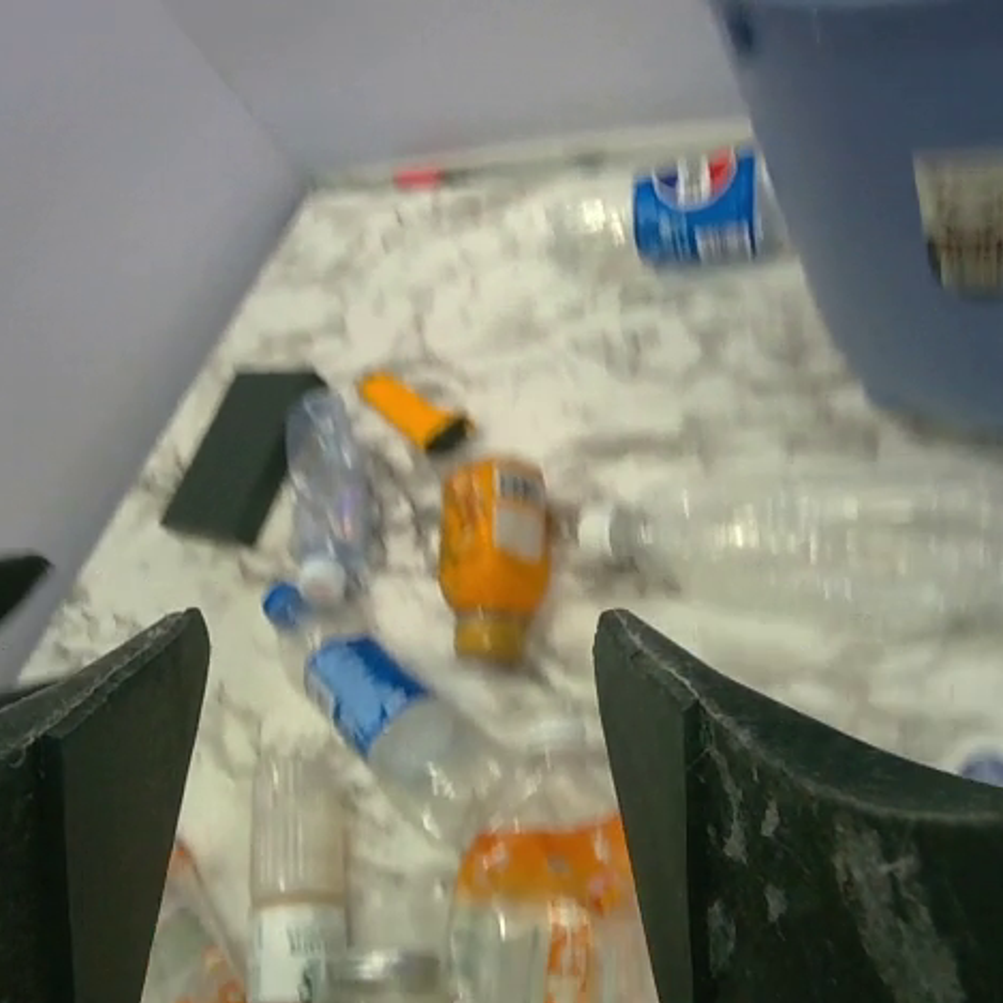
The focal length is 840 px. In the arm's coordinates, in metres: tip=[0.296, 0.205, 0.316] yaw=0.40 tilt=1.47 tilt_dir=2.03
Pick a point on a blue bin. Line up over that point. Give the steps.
Blue bin: pixel (933, 129)
Going straight down, the gripper lands at: (771, 889)
Error right in the picture ≈ 0.135 m
Error up in the picture ≈ 0.173 m
Picture right, in the arm's axes = (cos(yaw), sin(yaw)) = (cos(0.40), sin(0.40)) = (0.921, 0.389)
Picture up, in the arm's axes = (-sin(yaw), cos(yaw)) = (-0.389, 0.921)
Move = error right * picture right + error up * picture up = 0.135 * (0.921, 0.389) + 0.173 * (-0.389, 0.921) = (0.057, 0.212) m
New position = tip + move = (0.296, 0.205) + (0.057, 0.212) = (0.353, 0.417) m
Distance to move = sqrt(0.057^2 + 0.212^2) = 0.220 m
Lined up to begin with (within 0.02 m)? 0.220 >= 0.02, so no
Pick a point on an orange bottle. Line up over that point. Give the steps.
Orange bottle: pixel (497, 525)
Going straight down, the gripper lands at: (771, 889)
Error right in the picture ≈ -0.095 m
Error up in the picture ≈ 0.194 m
Picture right, in the arm's axes = (cos(yaw), sin(yaw)) = (cos(0.40), sin(0.40)) = (0.921, 0.389)
Picture up, in the arm's axes = (-sin(yaw), cos(yaw)) = (-0.389, 0.921)
Move = error right * picture right + error up * picture up = -0.095 * (0.921, 0.389) + 0.194 * (-0.389, 0.921) = (-0.163, 0.142) m
New position = tip + move = (0.296, 0.205) + (-0.163, 0.142) = (0.133, 0.347) m
Distance to move = sqrt((-0.163)^2 + 0.142^2) = 0.216 m
Lined up to begin with (within 0.02 m)? 0.216 >= 0.02, so no
